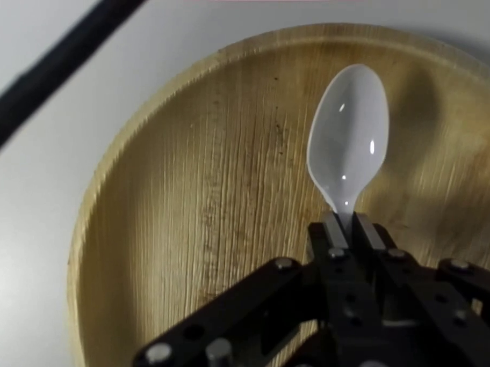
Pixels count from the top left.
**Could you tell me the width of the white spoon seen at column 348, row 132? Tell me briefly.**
3.6 cm wide.

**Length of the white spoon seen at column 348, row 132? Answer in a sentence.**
That's around 6.3 cm.

